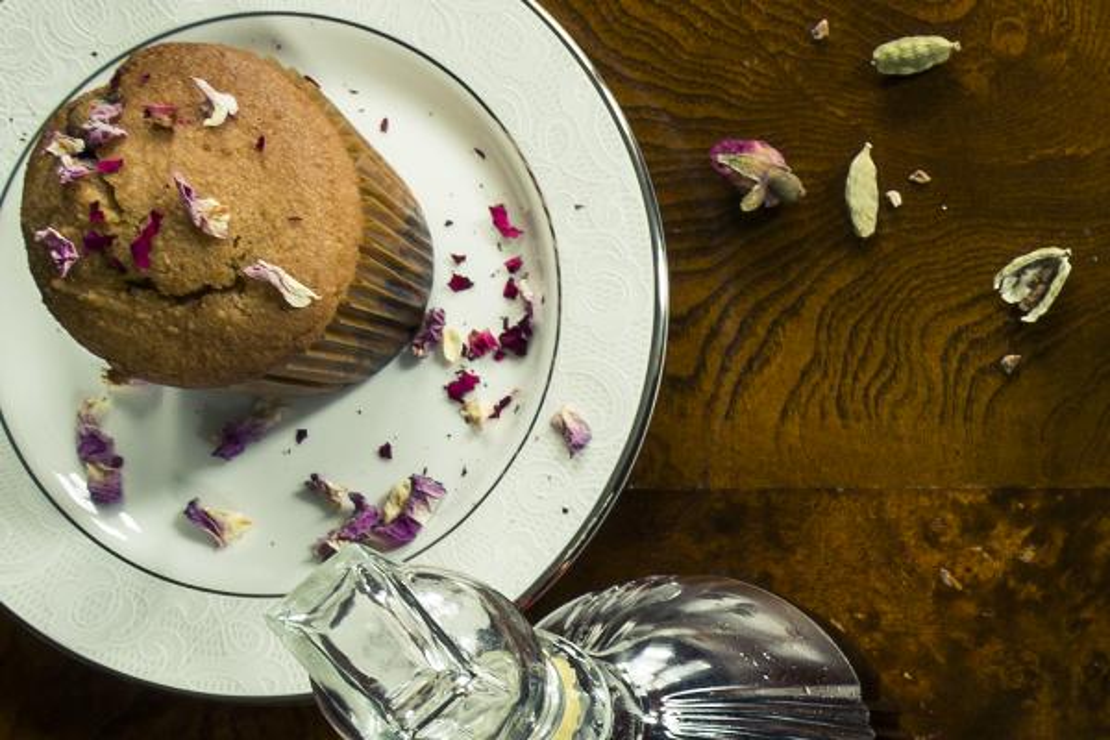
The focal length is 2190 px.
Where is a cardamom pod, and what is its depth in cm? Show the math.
Pixel: (863, 193)
Edge pixels: (863, 237), (864, 145)
Size in the image = sqrt((864 - 863)^2 + (237 - 145)^2) = 92 px
True size: about 1.9 cm
Distance from the camera = focal length * true size / size in the image = 2190 * 1.9 / 92 = 45.2 cm
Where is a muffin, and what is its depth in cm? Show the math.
Pixel: (222, 226)
Edge pixels: (34, 152), (422, 311)
Size in the image = sqrt((422 - 34)^2 + (311 - 152)^2) = 419 px
True size: about 7.9 cm
Distance from the camera = focal length * true size / size in the image = 2190 * 7.9 / 419 = 41.3 cm
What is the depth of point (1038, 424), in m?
0.46
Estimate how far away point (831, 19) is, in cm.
45.7
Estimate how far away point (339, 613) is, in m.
0.31
